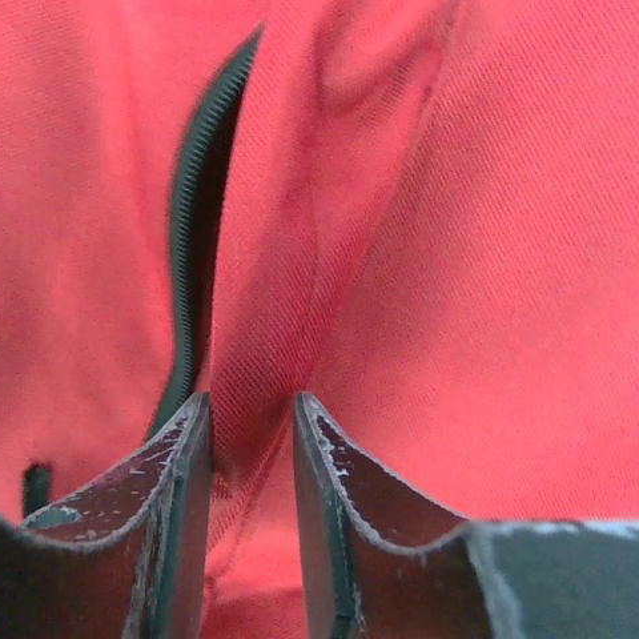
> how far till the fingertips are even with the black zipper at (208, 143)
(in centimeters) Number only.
4.8
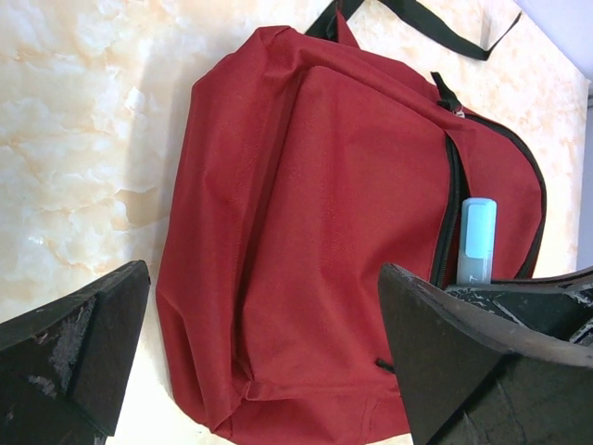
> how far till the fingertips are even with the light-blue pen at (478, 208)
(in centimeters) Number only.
12.3
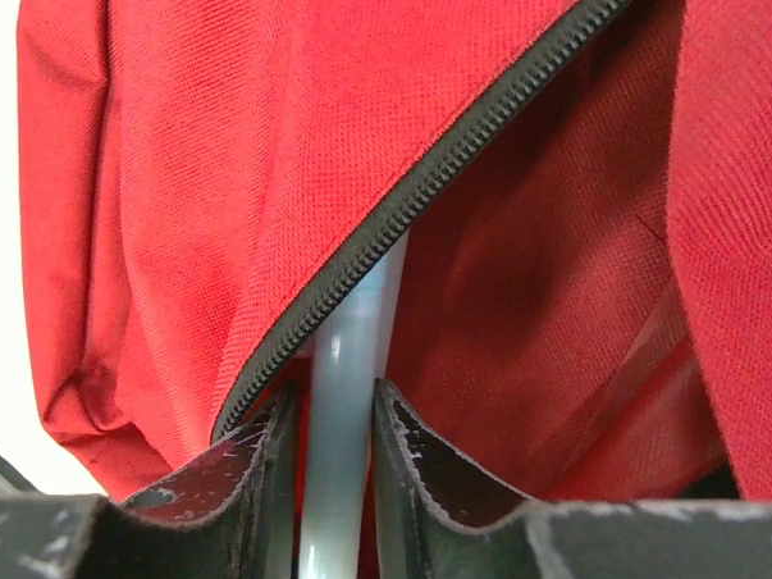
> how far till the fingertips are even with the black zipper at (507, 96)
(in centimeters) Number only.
0.6
